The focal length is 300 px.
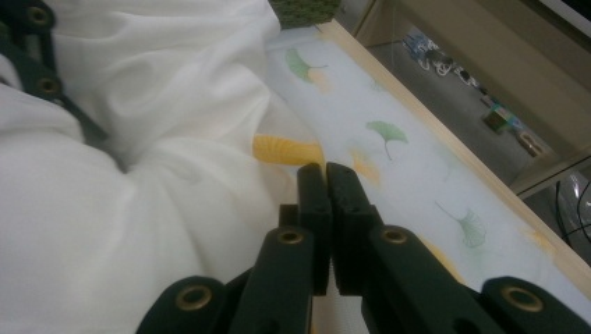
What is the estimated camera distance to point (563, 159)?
4.510ft

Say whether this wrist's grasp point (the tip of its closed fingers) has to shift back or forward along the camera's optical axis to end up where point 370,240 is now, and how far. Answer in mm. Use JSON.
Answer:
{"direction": "back", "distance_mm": 44}

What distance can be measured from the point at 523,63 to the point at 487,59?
0.465 ft

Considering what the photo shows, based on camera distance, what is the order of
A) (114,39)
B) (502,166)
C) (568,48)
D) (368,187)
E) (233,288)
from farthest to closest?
(502,166), (568,48), (368,187), (114,39), (233,288)

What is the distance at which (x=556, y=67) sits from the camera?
1.226m

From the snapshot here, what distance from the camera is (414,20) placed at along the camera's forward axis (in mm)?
1527

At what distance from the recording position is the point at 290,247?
66 mm

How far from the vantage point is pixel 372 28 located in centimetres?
172.2

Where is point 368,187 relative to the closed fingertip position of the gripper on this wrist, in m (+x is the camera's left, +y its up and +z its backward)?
(-0.066, -0.014, -0.195)

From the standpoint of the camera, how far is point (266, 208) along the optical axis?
0.579 feet

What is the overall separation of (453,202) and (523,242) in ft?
0.308

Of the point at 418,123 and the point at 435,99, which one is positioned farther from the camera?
the point at 435,99

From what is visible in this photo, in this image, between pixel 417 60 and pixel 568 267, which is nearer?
pixel 568 267

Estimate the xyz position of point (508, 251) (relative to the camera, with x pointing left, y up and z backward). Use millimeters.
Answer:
(-231, -92, -326)

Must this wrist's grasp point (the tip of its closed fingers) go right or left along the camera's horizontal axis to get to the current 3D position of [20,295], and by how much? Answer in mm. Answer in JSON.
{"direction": "left", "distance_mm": 97}

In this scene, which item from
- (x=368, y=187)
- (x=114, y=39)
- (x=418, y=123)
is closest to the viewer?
(x=114, y=39)

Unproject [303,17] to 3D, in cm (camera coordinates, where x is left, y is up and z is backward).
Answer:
(-1.1, 20.7, -41.7)

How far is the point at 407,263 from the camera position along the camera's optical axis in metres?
0.060

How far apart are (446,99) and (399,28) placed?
0.563 m

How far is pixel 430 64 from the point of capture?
2.107m

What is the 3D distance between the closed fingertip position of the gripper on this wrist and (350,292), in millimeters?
43

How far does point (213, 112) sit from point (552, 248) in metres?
0.416

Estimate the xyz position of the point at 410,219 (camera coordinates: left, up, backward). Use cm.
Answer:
(-11.6, -5.3, -30.3)

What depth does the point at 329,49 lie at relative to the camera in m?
0.427

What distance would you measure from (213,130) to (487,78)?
5.263 ft

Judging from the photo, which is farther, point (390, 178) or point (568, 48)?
point (568, 48)

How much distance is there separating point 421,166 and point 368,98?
0.363 ft
